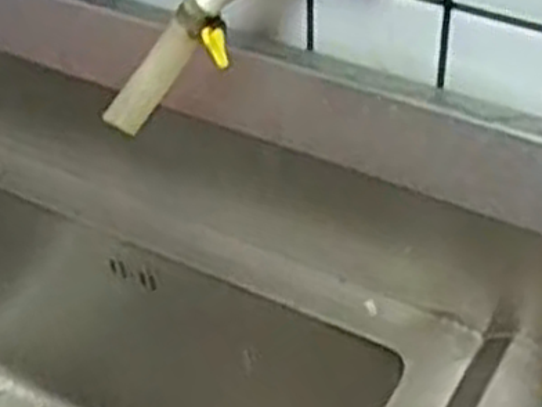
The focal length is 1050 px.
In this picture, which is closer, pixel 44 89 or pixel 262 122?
pixel 262 122

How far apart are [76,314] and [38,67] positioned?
345 mm

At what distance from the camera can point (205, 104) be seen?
74.1 centimetres

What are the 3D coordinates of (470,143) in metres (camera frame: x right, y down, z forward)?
(0.127, -0.038, 0.675)

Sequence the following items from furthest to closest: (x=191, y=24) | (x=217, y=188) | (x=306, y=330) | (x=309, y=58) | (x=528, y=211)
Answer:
1. (x=306, y=330)
2. (x=217, y=188)
3. (x=309, y=58)
4. (x=528, y=211)
5. (x=191, y=24)

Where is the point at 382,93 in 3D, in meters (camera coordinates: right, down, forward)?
(0.074, -0.073, 0.703)

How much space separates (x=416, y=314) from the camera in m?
0.772

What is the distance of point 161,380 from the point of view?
3.679 feet

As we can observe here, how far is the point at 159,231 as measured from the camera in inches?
35.54

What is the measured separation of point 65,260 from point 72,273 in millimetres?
16

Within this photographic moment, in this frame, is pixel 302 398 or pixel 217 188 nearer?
pixel 217 188

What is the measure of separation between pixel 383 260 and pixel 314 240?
0.199ft

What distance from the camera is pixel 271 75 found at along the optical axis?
72.3 centimetres

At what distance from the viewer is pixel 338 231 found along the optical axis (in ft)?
2.573

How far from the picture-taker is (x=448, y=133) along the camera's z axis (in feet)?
2.241

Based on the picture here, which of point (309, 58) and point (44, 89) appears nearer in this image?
point (309, 58)

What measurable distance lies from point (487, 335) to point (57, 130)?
0.385 m

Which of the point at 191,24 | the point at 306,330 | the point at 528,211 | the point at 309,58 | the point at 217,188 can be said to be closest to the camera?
the point at 191,24

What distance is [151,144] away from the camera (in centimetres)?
82.5

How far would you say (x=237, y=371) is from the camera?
3.565ft

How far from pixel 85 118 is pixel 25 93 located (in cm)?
6.1

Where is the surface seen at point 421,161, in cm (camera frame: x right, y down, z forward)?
(9.9, -2.8, 69.8)

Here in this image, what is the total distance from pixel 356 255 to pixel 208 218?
5.55 inches
